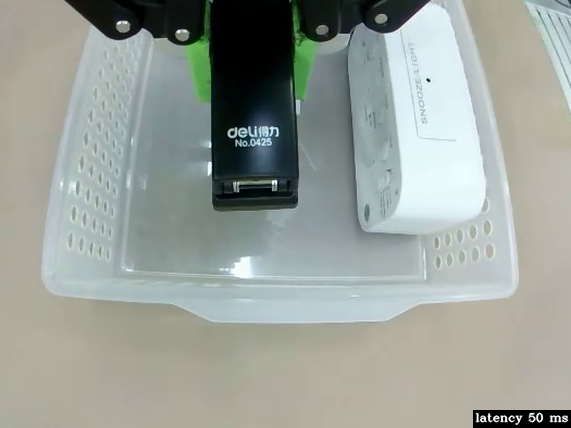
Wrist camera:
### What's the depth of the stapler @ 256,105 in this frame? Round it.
Depth: 12 cm.

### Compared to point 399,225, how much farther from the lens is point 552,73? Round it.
10 cm more distance.

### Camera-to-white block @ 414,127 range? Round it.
The white block @ 414,127 sits about 18 cm away.

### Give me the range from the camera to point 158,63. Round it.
It's 24 cm away.

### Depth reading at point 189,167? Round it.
23 cm or so.

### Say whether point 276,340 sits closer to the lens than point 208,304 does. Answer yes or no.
no

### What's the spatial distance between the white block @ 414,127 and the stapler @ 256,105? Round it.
That's roughly 9 cm.

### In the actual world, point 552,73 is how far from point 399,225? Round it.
approx 26 cm

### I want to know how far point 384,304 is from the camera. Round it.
Estimated at 15 cm.

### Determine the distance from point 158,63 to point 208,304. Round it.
It comes to 18 cm.

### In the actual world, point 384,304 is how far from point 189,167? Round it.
14 cm

